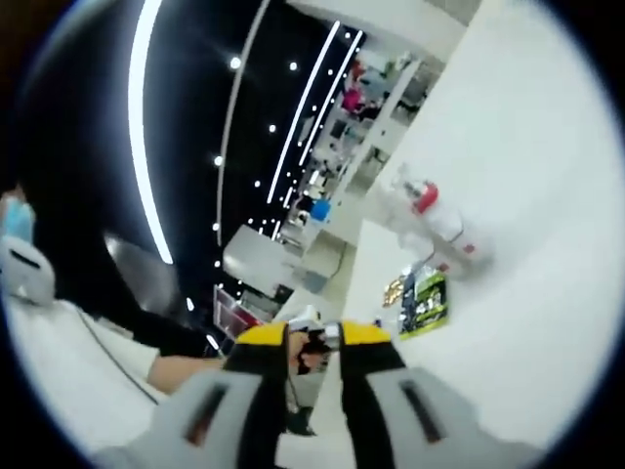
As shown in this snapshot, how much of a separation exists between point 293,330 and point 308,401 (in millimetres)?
1654

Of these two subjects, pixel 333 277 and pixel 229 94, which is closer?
pixel 229 94

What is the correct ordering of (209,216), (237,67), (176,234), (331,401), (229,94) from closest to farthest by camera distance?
(331,401) → (237,67) → (229,94) → (176,234) → (209,216)

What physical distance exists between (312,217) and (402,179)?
10.192 feet

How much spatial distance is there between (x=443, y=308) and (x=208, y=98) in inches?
117.71

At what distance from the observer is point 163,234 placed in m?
2.067

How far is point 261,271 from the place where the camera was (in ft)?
14.812

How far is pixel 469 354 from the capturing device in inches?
6.10

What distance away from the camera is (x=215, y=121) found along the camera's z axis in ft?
7.844

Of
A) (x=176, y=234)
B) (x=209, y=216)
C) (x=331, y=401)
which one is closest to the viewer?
(x=331, y=401)

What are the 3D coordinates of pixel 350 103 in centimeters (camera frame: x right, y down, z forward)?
(83.4, -294.9, 395.8)

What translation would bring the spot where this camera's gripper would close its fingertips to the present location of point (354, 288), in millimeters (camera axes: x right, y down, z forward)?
(126, 133, 524)

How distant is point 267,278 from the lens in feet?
14.810

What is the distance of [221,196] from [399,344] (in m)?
3.849

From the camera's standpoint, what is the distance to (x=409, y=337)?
11.02 inches

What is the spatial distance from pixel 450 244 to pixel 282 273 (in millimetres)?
4554

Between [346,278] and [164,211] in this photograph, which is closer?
[164,211]

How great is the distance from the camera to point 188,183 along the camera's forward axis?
103.73 inches

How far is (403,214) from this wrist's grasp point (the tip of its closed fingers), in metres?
0.170

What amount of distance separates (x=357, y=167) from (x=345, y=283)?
5.656 feet

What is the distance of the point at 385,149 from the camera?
2.090 meters

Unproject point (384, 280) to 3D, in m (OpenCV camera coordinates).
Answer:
(0.178, 0.123, 0.484)

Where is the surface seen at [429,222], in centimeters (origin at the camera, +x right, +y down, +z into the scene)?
(13.3, -1.1, 20.9)

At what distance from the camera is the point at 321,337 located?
1.139ft

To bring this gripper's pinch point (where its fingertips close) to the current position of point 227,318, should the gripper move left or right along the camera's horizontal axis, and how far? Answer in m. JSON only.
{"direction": "left", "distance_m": 0.361}

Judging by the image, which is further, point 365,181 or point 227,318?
point 365,181

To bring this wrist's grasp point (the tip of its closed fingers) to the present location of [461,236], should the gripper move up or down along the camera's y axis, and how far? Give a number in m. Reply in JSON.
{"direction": "up", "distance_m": 0.050}
